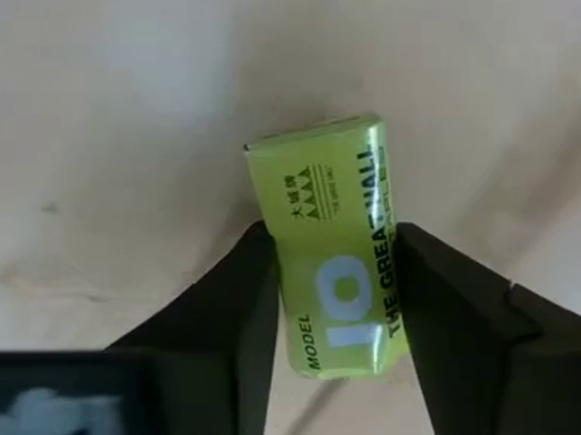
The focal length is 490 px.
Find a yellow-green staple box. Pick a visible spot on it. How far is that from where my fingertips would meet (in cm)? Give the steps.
Where the fingertips would meet: at (346, 250), depth: about 10.9 cm
Yellow-green staple box: at (317, 167), depth: about 9.4 cm
Forward = object depth - fingertip depth = 9.4 - 10.9 = -1.5 cm
Right of the fingertips: about -0.7 cm
Down from the fingertips: about -1.9 cm
Total distance = sqrt(forward^2 + right^2 + down^2) = sqrt((-1.5)^2 + (-0.7)^2 + (-1.9)^2) = 2.5 cm
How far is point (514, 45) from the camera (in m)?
0.113
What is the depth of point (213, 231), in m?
0.115
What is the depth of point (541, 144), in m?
0.117
